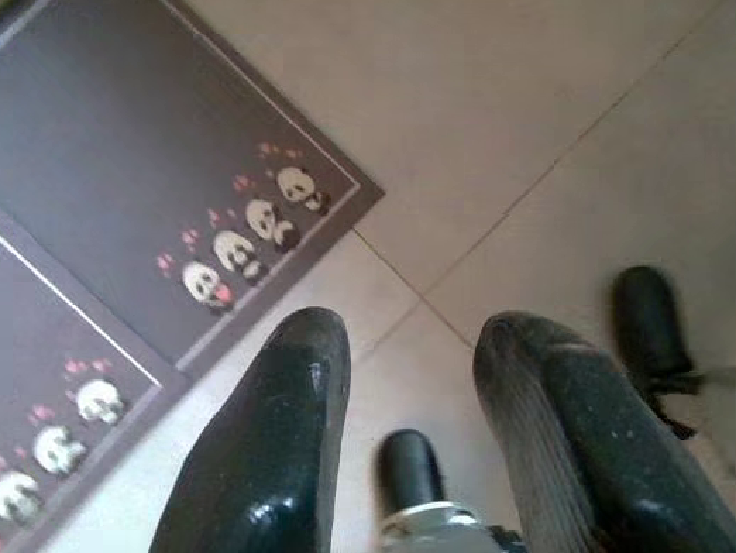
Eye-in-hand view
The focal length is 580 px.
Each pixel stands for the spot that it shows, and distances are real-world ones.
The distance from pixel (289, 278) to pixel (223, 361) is 0.119 m.
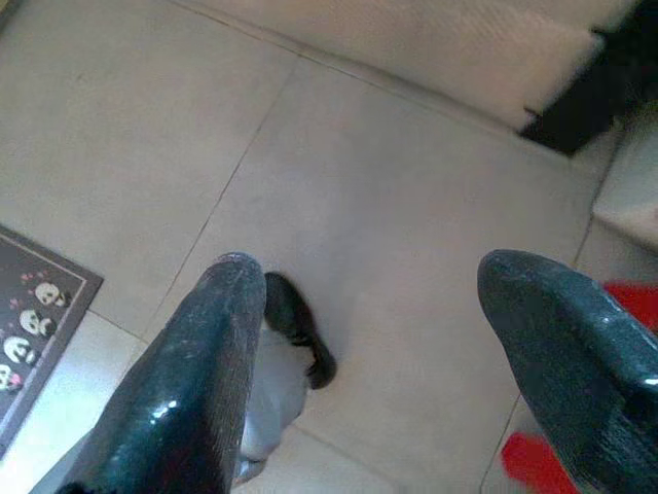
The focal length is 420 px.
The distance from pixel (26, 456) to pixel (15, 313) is 0.229 m.
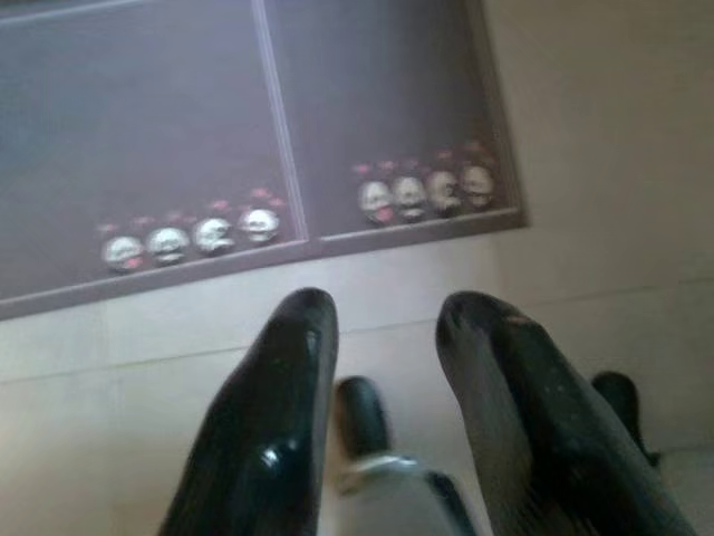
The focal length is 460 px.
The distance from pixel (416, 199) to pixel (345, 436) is 0.347 m.
